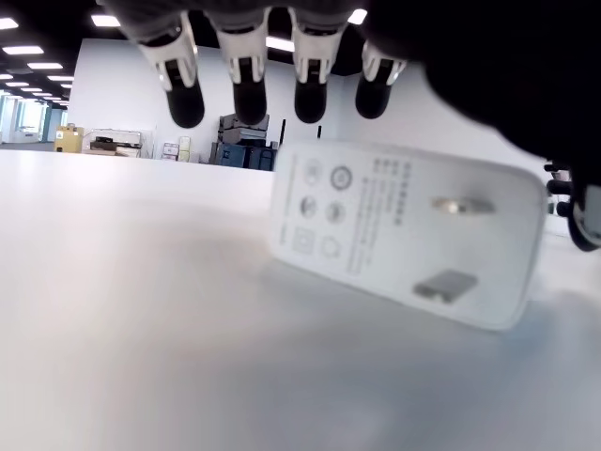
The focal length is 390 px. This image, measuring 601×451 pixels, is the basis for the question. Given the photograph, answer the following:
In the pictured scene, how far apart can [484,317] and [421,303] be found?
0.011 m

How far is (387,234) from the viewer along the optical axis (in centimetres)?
6.4

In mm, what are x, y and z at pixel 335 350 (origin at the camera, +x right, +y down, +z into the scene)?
(5, 15, 47)

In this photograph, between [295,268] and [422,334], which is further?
[295,268]

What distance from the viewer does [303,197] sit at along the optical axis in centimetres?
7.6

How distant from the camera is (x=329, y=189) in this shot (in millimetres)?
72

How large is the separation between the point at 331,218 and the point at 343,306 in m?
0.017

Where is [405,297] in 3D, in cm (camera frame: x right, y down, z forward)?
(1.8, 1.1, 6.3)

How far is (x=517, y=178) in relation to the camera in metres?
0.049

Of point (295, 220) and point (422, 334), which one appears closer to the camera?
point (422, 334)

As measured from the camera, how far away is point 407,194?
0.062 metres

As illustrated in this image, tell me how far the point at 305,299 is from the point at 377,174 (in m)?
0.024

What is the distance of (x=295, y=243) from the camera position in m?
0.079

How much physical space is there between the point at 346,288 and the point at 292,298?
0.013 metres

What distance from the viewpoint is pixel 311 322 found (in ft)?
0.181

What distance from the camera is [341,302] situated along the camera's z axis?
65 millimetres

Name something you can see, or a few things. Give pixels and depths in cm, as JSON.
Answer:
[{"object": "white charger", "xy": [404, 230], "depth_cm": 6.2}]
